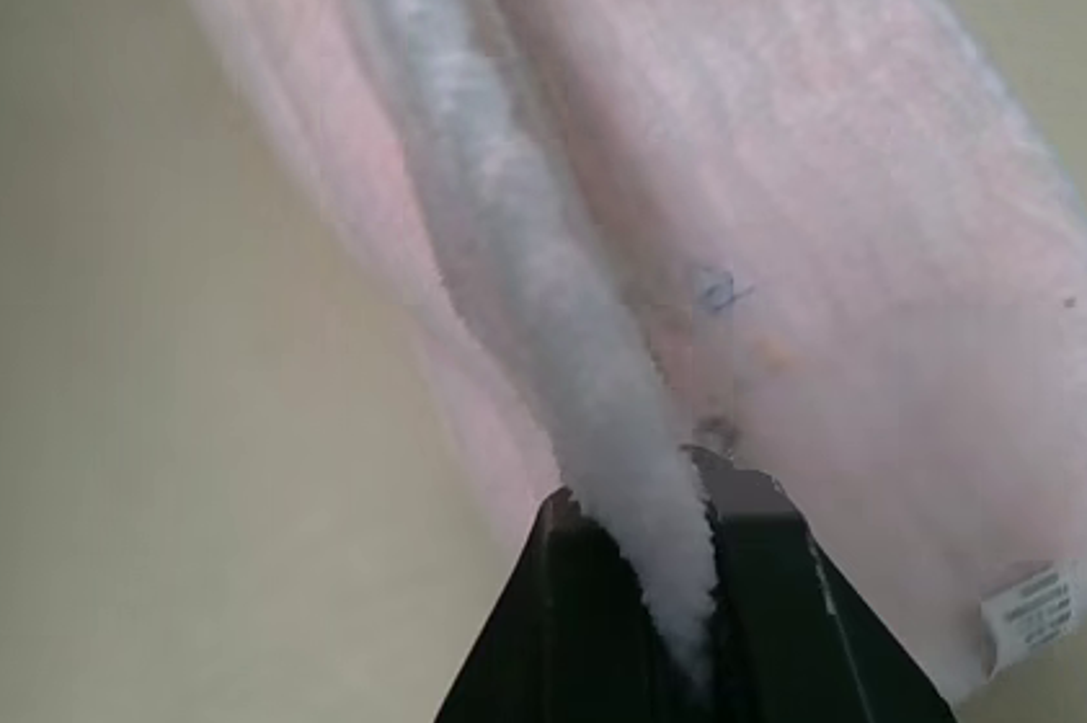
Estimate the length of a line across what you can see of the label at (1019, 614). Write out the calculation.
Real span ≈ 1.1 cm
Endpoints: (1004, 588), (1039, 646)
Apparent span = √((1039 − 1004)² + (646 − 588)²) = 68 px
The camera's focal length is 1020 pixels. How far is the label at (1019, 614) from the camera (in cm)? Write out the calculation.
Depth = focal length × real span / apparent span = 1020 × 1.1 / 68 = 16.5 cm
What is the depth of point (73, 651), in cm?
15.6
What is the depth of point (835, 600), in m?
0.067
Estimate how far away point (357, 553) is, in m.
0.167
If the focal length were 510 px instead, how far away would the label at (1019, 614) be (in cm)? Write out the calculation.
Depth = focal length × real span / apparent span = 510 × 1.1 / 68 = 8.2 cm
